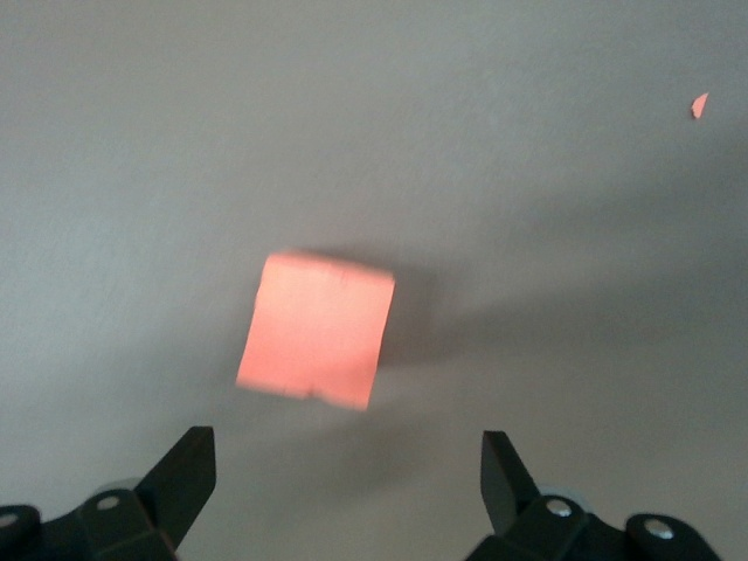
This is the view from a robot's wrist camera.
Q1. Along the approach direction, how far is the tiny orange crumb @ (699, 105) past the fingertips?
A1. About 0.099m.

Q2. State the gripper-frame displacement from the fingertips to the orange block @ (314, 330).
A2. Left 0.018m; up 0.039m; forward 0.043m.

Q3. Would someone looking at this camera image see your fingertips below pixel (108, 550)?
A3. No.

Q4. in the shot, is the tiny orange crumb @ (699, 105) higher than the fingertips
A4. Yes.

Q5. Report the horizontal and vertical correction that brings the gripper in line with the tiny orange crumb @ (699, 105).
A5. Right 0.189m; up 0.154m.

